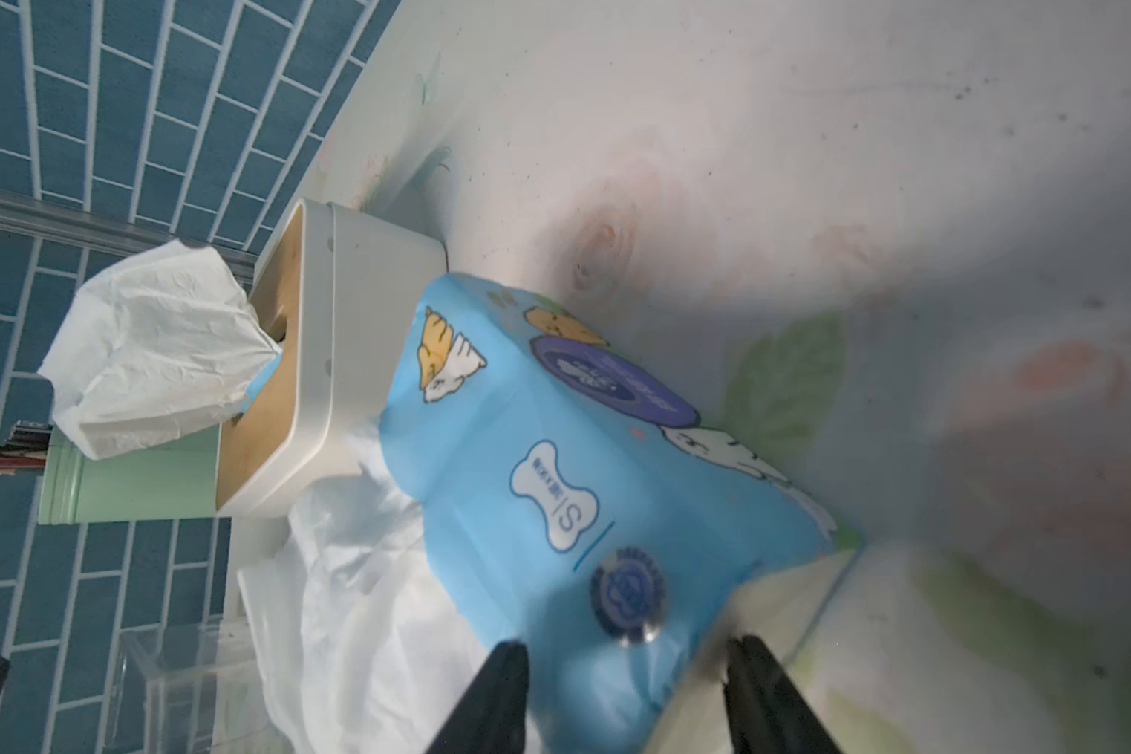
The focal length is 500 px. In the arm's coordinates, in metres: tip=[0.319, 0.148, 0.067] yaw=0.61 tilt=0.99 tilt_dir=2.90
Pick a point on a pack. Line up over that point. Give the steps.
Pack: at (548, 451)
Spot straight below the gripper: (616, 657)
Gap right in the picture ~ -0.006 m
Gap up in the picture ~ 0.036 m
Picture right, in the arm's axes = (cos(yaw), sin(yaw)) = (cos(0.61), sin(0.61)) = (0.820, 0.573)
Picture up, in the arm's axes = (-sin(yaw), cos(yaw)) = (-0.573, 0.820)
Move = gap right * picture right + gap up * picture up = -0.006 * (0.820, 0.573) + 0.036 * (-0.573, 0.820) = (-0.026, 0.026) m
Goal = tip + move = (0.319, 0.148) + (-0.026, 0.026) = (0.293, 0.174) m
Length of the move = sqrt((-0.026)**2 + 0.026**2) = 0.037 m
Lined up before moving (within 0.02 m)? 0.037 >= 0.02, so no
